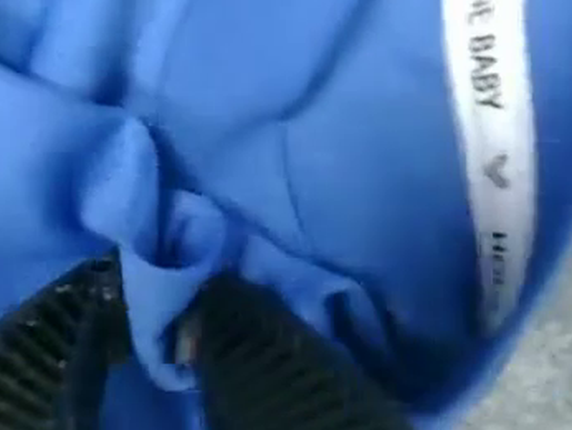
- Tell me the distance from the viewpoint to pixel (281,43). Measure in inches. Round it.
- 5 in
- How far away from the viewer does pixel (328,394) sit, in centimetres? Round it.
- 10 cm
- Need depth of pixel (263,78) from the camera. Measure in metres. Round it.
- 0.12 m
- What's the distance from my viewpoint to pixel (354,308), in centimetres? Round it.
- 13 cm
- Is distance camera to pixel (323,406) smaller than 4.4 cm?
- no
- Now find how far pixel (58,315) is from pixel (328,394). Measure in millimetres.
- 41 mm
